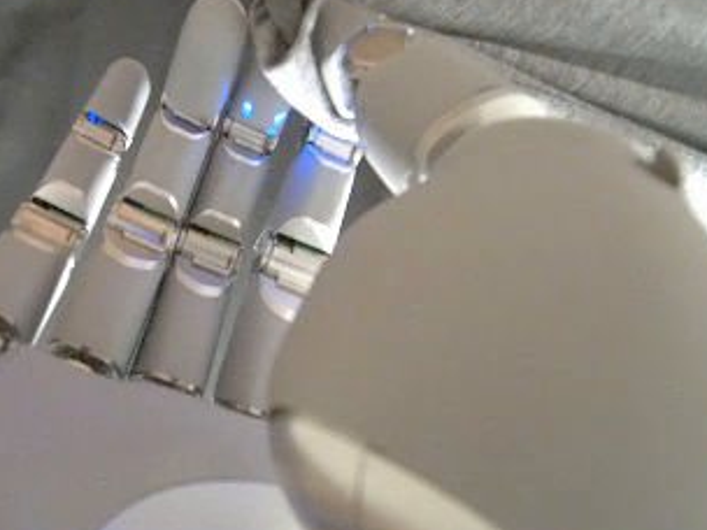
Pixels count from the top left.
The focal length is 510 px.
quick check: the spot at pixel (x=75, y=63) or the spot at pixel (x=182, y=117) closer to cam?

The spot at pixel (x=182, y=117) is closer.

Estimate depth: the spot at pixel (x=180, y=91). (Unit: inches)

Maybe 4.5 in.

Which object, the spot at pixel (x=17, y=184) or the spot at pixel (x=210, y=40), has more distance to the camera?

The spot at pixel (x=17, y=184), I'd say.

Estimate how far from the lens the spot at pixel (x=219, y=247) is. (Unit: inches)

It's roughly 4.6 in from the lens.

